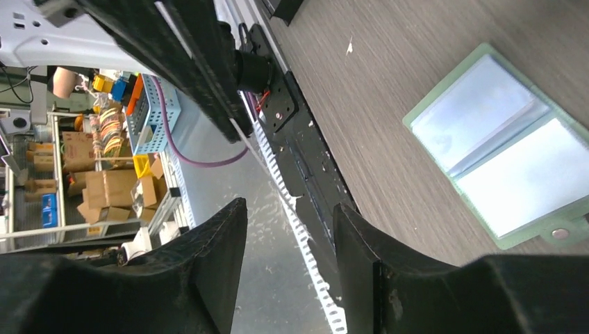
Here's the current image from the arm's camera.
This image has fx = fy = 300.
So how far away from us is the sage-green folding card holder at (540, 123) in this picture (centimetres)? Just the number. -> 24.2
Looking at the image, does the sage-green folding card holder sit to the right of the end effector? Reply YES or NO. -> YES
